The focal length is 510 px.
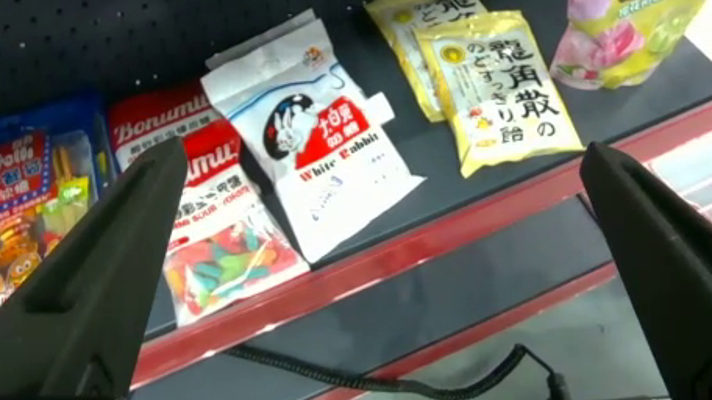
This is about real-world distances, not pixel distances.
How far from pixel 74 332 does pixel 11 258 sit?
47.4 cm

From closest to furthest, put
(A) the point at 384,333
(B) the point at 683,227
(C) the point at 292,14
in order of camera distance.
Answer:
(B) the point at 683,227
(C) the point at 292,14
(A) the point at 384,333

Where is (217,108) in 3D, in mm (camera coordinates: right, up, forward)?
(-140, 91, 513)

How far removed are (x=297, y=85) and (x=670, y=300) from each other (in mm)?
459

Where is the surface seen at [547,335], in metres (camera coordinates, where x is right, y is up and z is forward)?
(0.335, -0.238, 0.917)

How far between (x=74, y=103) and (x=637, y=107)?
61.1cm

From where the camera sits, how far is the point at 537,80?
0.549m

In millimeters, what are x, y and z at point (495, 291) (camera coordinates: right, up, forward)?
(235, -155, 877)

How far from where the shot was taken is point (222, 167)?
47.5 centimetres

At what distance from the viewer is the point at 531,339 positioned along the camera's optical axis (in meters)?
0.913

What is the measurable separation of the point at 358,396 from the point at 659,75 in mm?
640

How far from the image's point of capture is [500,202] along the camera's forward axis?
52.2 cm

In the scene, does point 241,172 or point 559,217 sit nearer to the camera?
point 241,172

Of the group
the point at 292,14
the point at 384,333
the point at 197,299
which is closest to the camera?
the point at 197,299

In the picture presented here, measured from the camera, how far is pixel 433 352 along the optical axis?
33.66 inches

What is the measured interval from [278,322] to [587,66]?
16.38 inches

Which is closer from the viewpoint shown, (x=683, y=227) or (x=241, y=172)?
(x=683, y=227)

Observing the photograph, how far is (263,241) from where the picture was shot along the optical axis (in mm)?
480

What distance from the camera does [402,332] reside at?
85.2cm

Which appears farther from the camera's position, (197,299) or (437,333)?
(437,333)

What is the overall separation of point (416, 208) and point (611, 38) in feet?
0.853

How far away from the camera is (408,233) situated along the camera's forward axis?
0.502 m

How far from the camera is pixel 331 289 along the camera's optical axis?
500 millimetres
